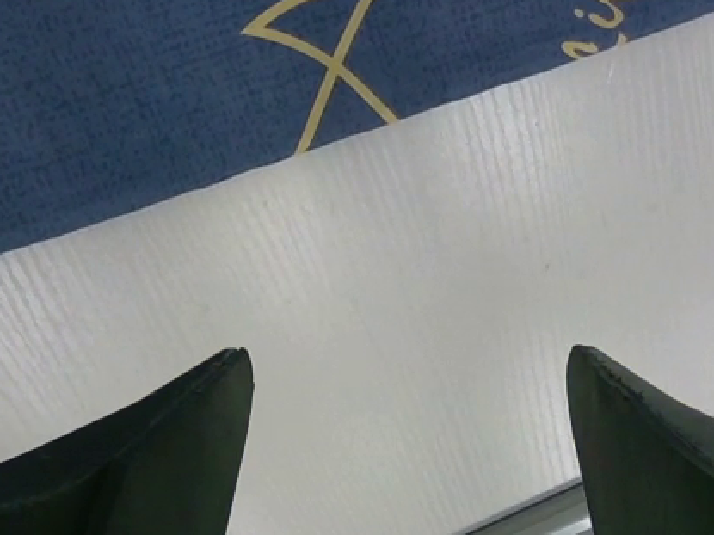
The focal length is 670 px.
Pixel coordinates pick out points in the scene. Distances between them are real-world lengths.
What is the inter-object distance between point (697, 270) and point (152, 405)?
277 mm

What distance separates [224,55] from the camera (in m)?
0.22

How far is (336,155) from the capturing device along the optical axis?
0.25 metres

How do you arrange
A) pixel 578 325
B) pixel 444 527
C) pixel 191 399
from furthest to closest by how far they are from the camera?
pixel 444 527
pixel 578 325
pixel 191 399

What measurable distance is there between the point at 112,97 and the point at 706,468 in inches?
8.06

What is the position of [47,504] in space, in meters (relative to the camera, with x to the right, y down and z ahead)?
(-0.031, 0.024, 0.069)

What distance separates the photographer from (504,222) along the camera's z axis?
27.4cm

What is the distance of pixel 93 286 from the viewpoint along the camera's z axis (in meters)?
0.25

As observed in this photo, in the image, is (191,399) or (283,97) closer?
(191,399)

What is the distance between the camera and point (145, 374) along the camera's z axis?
0.871 feet

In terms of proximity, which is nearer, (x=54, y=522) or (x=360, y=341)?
(x=54, y=522)

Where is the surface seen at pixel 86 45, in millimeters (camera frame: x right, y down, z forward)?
(-84, -69, 215)

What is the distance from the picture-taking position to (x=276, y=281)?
0.862ft

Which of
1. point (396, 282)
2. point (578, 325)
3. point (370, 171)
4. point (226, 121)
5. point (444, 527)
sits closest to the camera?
point (226, 121)

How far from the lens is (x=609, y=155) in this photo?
27.3cm

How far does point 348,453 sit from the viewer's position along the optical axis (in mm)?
303

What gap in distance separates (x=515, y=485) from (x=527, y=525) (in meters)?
0.03

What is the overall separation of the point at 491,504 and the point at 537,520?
0.03 meters

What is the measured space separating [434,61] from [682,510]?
188mm

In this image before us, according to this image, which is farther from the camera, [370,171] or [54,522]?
[370,171]

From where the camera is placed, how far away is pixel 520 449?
32.5cm

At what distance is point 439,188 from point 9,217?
151 mm

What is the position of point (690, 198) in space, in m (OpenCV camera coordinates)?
(0.149, -0.031, 0.289)
